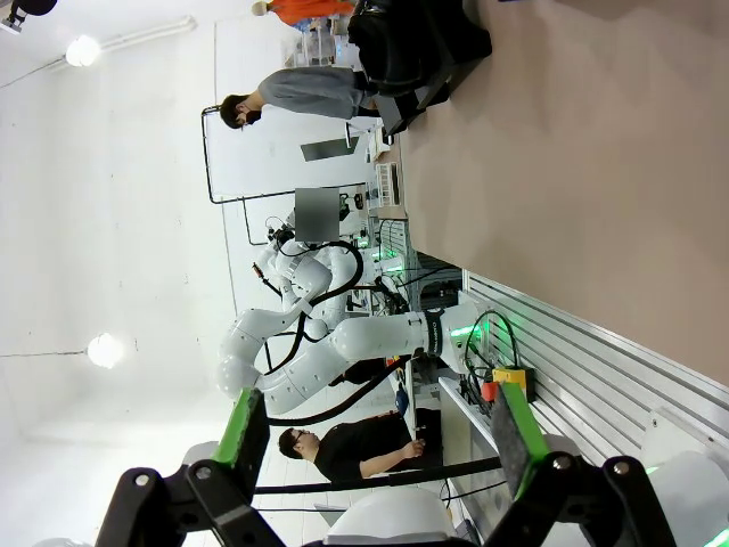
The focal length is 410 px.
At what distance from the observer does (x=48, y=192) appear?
4158 mm

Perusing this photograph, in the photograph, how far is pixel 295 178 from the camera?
466.2cm

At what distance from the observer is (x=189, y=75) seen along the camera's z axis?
15.240 ft

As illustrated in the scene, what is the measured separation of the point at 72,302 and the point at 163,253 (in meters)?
1.468

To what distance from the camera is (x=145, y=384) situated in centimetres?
482.4

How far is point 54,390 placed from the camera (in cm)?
431.2

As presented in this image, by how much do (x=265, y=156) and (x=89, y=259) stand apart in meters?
2.669

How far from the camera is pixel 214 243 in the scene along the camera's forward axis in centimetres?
492.7

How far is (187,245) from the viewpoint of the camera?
4830 millimetres

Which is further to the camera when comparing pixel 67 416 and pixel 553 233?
pixel 67 416

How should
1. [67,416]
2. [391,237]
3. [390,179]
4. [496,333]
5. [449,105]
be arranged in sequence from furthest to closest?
[67,416], [391,237], [390,179], [496,333], [449,105]

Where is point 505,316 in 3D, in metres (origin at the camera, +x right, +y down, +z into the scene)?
(0.323, 0.079, 0.918)

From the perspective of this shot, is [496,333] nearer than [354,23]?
No

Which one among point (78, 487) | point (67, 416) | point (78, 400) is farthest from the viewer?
point (78, 400)

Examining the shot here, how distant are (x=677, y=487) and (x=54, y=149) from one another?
243.32 inches

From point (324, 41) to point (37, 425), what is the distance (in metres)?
6.114

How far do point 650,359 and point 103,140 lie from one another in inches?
227.96

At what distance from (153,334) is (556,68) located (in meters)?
5.409

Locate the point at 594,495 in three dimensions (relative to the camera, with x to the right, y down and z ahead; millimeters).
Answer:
(59, 56, 86)

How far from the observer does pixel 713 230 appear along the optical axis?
0.203 m

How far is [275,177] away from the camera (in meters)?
4.624

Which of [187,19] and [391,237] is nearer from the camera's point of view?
[391,237]

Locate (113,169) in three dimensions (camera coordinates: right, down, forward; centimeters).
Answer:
(-323.4, -144.5, 445.7)
